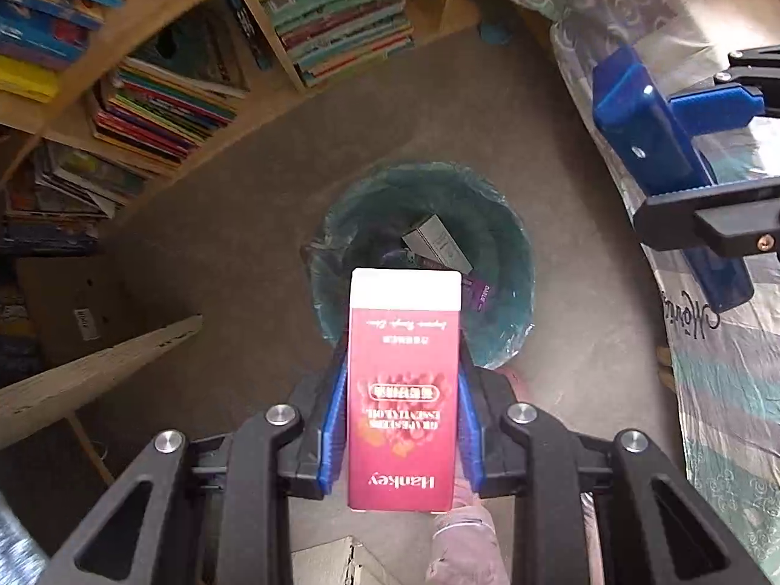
Give me the width of the red-and-white cardboard carton @ (401, 401), please. Reply in plain English. -> Width-wise, the red-and-white cardboard carton @ (401, 401) comes in at 2.8 cm.
I want to know how far the red-and-white cardboard carton @ (401, 401) is from the camera. Reply in plain English. -> The z-distance from the camera to the red-and-white cardboard carton @ (401, 401) is 9.1 cm.
Quick one: depth of the teal-lined round wastebasket @ (497, 219)? Reply in plain English. -> The teal-lined round wastebasket @ (497, 219) is at a depth of 42.1 cm.
